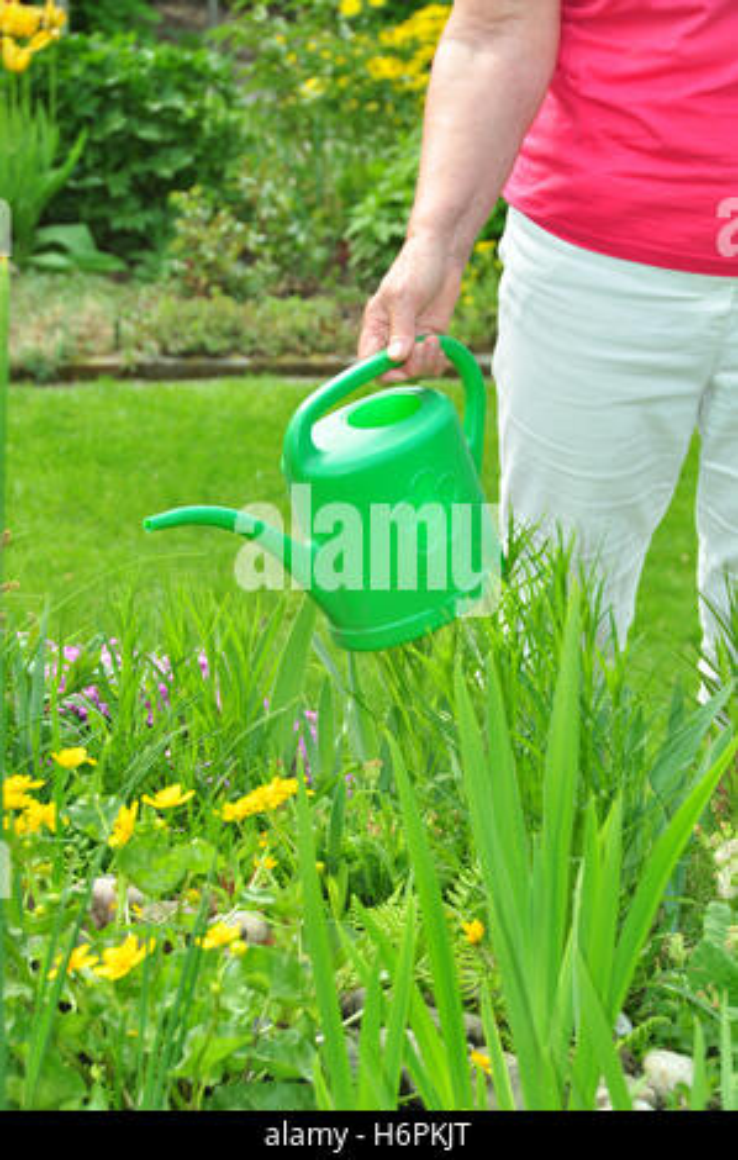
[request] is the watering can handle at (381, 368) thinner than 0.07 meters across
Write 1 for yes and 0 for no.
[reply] 0
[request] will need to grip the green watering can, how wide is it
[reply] Around 0.31 meters
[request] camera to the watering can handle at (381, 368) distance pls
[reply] Around 2.01 meters
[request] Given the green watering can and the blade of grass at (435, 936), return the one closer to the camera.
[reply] The blade of grass
